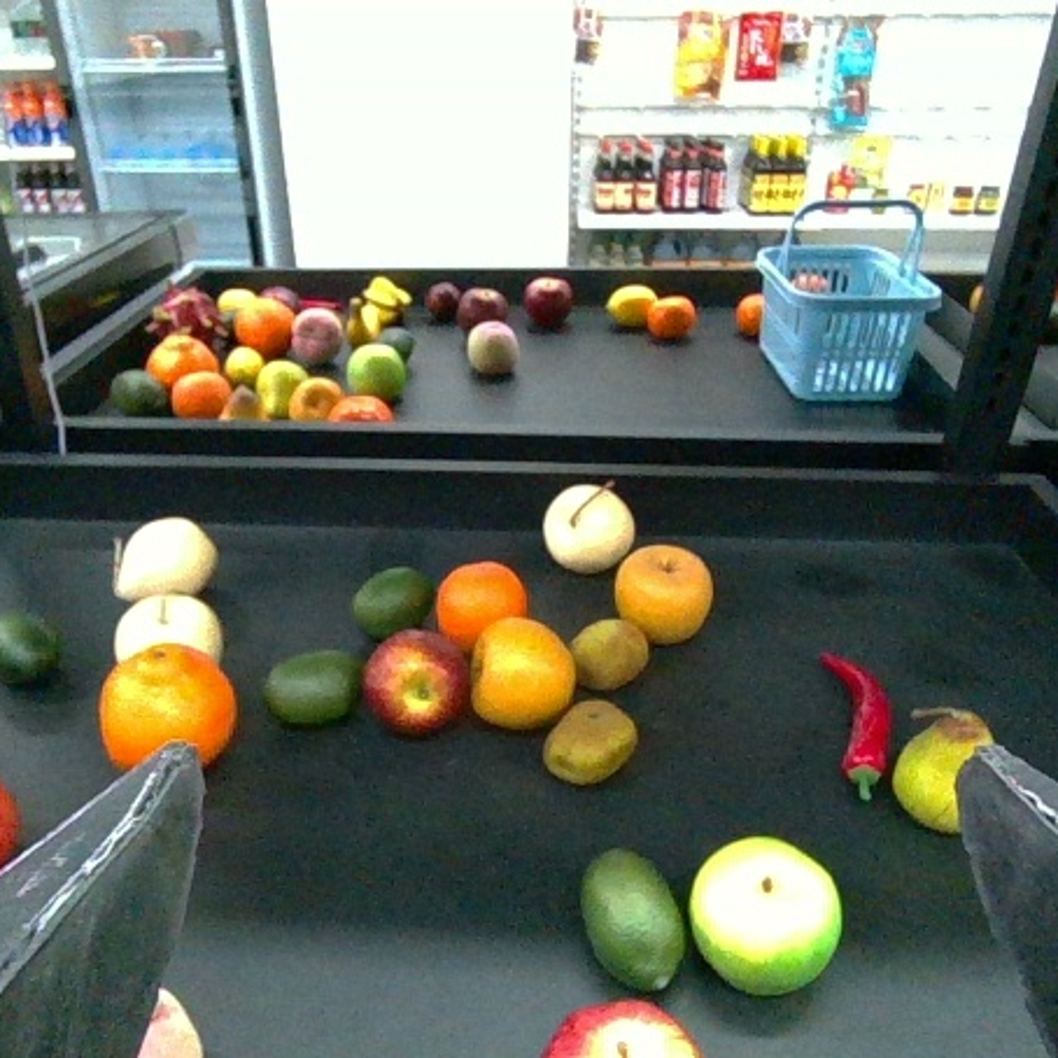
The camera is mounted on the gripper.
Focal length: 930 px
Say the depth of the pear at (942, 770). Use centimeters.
Approximately 61.2 cm.
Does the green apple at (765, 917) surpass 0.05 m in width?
Yes.
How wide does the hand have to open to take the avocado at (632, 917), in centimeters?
Approximately 5.4 cm.
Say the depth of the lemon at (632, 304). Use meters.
Approximately 1.722 m.
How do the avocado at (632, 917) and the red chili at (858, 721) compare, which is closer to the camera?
The avocado.
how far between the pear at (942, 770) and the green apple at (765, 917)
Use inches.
Approximately 7.5 in.
